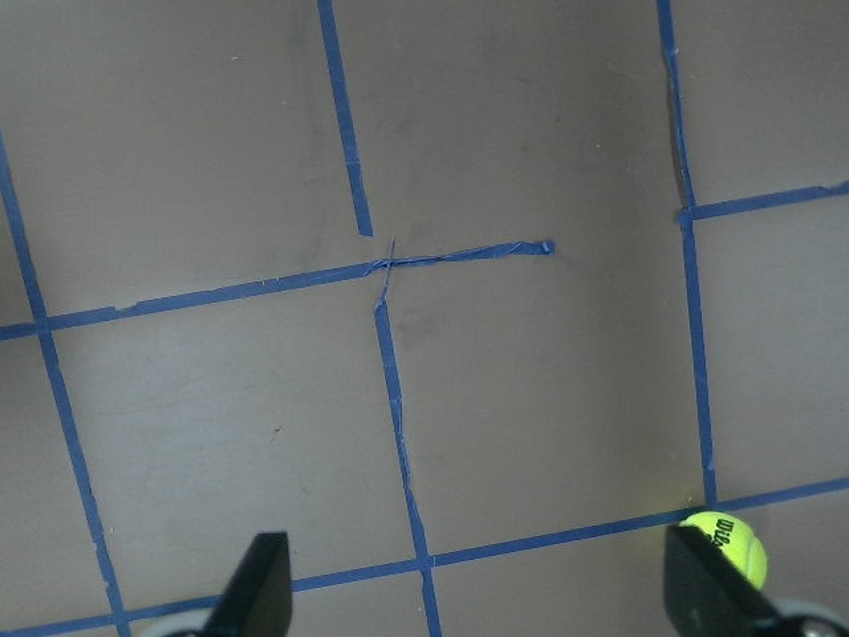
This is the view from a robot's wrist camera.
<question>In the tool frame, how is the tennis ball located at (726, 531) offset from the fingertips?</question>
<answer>Right by 205 mm, down by 126 mm, forward by 280 mm</answer>
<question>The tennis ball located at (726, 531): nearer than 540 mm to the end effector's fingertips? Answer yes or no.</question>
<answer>Yes</answer>
